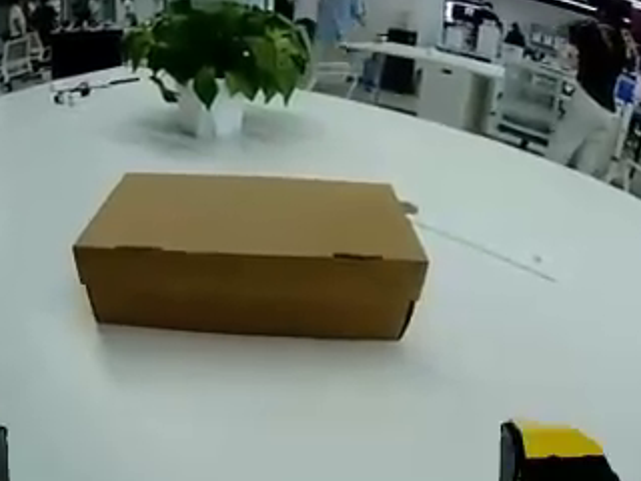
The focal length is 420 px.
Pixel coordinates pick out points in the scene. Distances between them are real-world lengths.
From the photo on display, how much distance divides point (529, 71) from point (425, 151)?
2445mm

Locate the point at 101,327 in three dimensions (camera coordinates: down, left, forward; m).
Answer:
(0.083, 0.204, 0.354)

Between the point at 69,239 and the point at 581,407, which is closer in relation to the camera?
the point at 581,407

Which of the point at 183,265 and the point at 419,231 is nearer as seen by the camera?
the point at 183,265

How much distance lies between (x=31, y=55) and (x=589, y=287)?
5782 millimetres

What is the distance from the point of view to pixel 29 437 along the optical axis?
23.9 cm

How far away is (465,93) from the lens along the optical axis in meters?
2.946

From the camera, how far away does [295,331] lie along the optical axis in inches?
14.72

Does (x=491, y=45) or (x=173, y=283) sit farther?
(x=491, y=45)

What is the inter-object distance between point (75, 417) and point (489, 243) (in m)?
0.541

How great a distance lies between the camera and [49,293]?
0.381 metres

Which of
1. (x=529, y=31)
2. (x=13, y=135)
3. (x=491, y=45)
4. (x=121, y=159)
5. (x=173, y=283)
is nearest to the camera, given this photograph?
(x=173, y=283)

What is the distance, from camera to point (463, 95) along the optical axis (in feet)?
9.730

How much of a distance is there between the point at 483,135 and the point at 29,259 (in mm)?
3525

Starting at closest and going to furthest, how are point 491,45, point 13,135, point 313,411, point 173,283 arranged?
point 313,411 → point 173,283 → point 13,135 → point 491,45

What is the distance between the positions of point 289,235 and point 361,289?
75mm

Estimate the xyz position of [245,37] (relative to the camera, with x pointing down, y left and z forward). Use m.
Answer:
(-0.385, 0.130, 0.723)

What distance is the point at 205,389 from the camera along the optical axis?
0.315 metres

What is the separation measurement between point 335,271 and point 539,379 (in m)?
0.232

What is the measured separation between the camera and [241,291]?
1.129 feet

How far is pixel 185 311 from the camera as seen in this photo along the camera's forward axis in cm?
35.4

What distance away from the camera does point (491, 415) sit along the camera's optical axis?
31.8 cm

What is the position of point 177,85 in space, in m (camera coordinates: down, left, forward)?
(-0.319, 0.282, 0.782)
